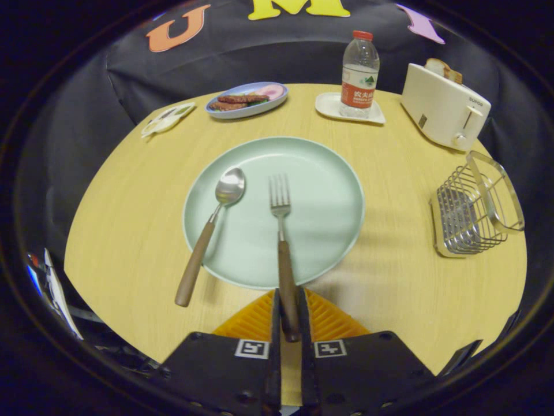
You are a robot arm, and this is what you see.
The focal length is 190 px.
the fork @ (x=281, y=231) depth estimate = 187 mm.
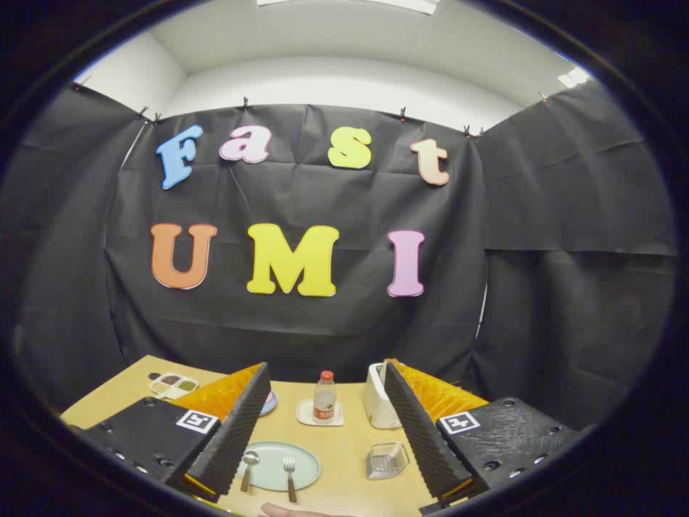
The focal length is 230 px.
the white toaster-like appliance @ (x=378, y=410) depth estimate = 471 mm.
